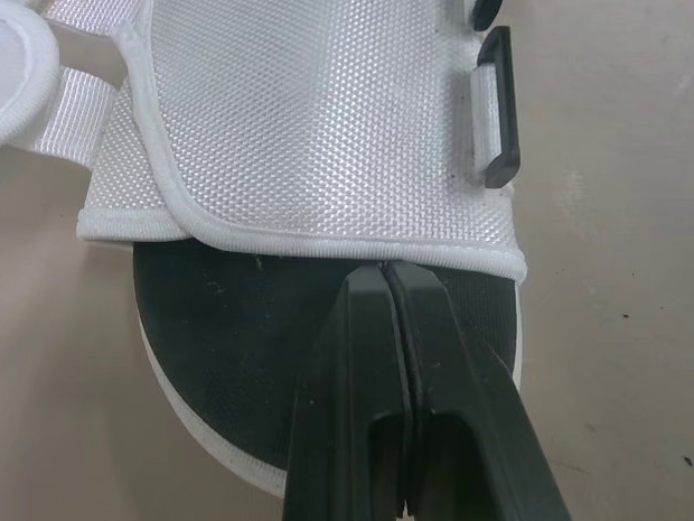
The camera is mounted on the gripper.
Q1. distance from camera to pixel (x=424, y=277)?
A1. 8.3 cm or so.

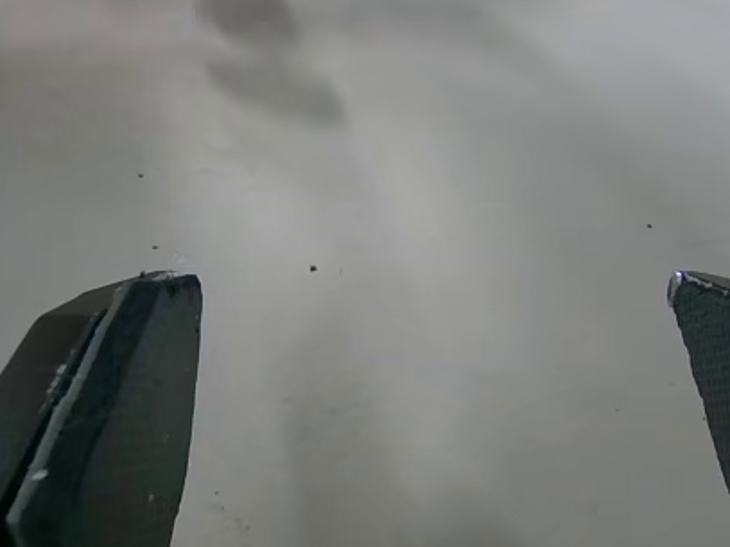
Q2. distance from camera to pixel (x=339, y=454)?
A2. 12.9 cm or so.

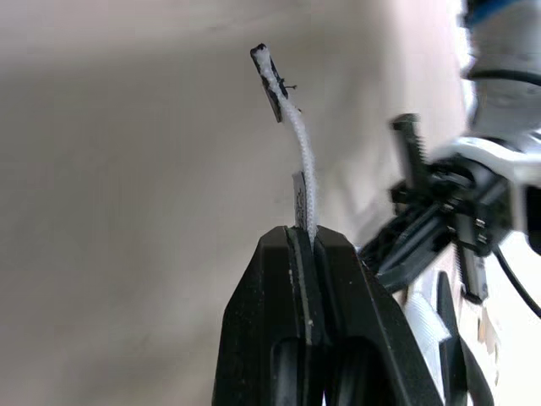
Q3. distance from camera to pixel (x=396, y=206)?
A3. 20.4 cm or so.

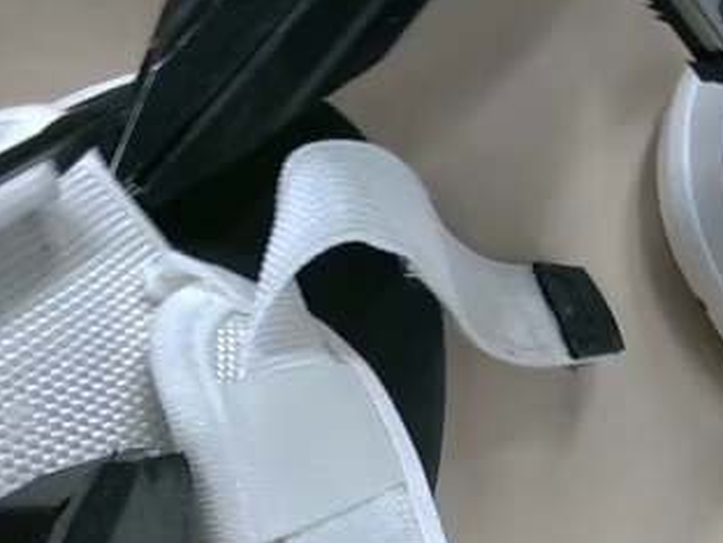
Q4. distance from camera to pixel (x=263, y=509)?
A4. 10.7 cm or so.

